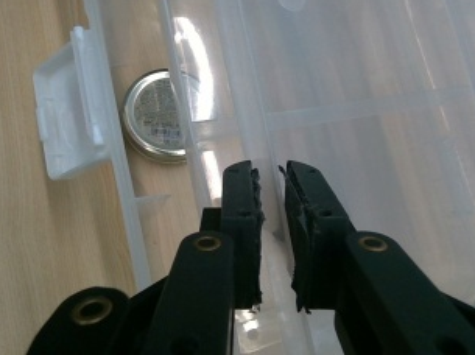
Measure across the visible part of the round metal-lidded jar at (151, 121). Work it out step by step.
Actual span ≈ 6.4 cm
Edges: (142, 76), (159, 161)
Span in the image = √((159 − 142)² + (161 − 76)²) = 87 px
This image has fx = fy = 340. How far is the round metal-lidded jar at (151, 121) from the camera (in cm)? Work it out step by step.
Depth = focal length × actual span ÷ span in the image = 340 × 6.4 ÷ 87 = 25.0 cm
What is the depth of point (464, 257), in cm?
18.8
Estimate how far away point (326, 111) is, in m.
0.189
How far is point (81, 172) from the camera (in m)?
0.182
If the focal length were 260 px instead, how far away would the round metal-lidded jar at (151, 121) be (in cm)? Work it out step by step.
Depth = focal length × actual span ÷ span in the image = 260 × 6.4 ÷ 87 = 19.1 cm
